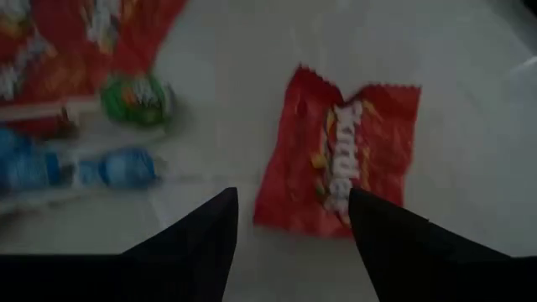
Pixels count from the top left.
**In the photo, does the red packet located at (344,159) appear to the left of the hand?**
no

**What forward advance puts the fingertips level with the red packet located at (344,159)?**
26 millimeters

